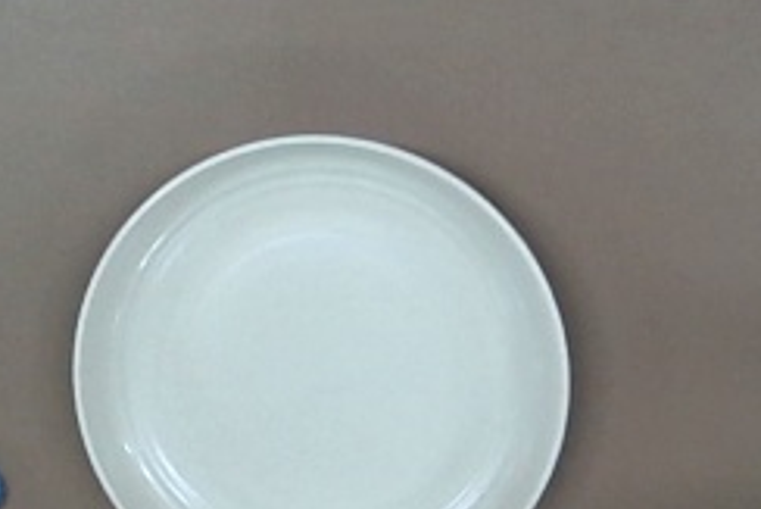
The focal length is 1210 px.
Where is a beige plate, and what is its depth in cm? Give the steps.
Pixel: (325, 379)
Edges: (73, 377), (569, 377)
Apparent size = 569 − 73 = 496 px
Real size ≈ 19.9 cm
Distance from the camera = focal length × real size / apparent size = 1210 × 19.9 / 496 = 48.5 cm
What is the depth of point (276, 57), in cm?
47.7
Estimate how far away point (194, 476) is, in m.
0.515
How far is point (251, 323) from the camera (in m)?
0.499
